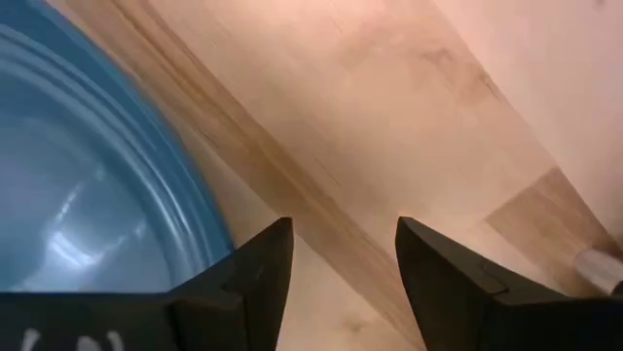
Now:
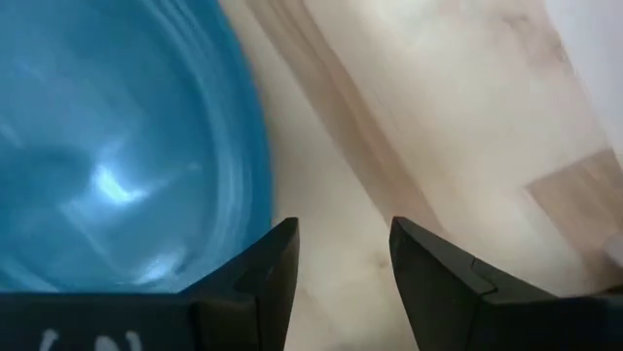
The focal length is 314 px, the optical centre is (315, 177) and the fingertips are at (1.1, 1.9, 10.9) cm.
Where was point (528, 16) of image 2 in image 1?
[448, 50]
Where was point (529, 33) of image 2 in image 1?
[453, 70]
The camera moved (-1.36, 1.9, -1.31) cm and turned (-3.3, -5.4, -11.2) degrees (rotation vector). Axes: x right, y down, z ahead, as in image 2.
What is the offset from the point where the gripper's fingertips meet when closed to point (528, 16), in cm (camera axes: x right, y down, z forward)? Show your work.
Match in image 1: (448, 50)
Lens distortion: small
With the camera's turn undone = (448, 50) rotated by (3.3, 5.4, 11.2) degrees = (514, 55)
Shift in y = 55 - 16 = 39 px
Pixels from centre = 55 - 177 = -122 px
Depth = (focal length · move down - pixels from centre · move ahead) / shift = (314 · 1.9 - (-122) · (-1.31)) / 39 = (596.6 - 159.82) / 39 = 436.78 / 39 = 11.2 cm
Right of the camera = (x - centre x) · depth / focal length = (528 - 315) · 11.2 / 314 = 7.6 cm
Down from the camera = (y - centre y) · depth / focal length = (16 - 177) · 11.2 / 314 = -5.7 cm
Offset = (right, down, depth) - fingertips = (7.6, -5.7, 11.2) - (1.1, 1.9, 10.9) = (6.5, -7.6, 0.3) cm
Between the fingers? no
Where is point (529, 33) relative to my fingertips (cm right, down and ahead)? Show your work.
Match in image 1: (453, 70)
Lens distortion: small
With the camera's turn undone = (453, 70) rotated by (3.3, 5.4, 11.2) degrees = (515, 78)
Shift in y = 78 - 33 = 45 px
Pixels from centre = 78 - 177 = -99 px
Depth = (focal length · move down - pixels from centre · move ahead) / shift = (314 · 1.9 - (-99) · (-1.31)) / 45 = (596.6 - 129.69) / 45 = 466.91 / 45 = 10.4 cm
Right of the camera = (x - centre x) · depth / focal length = (529 - 315) · 10.4 / 314 = 7.1 cm
Down from the camera = (y - centre y) · depth / focal length = (33 - 177) · 10.4 / 314 = -4.8 cm
Offset = (right, down, depth) - fingertips = (7.1, -4.8, 10.4) - (1.1, 1.9, 10.9) = (6.0, -6.7, -0.5) cm
Between the fingers? no
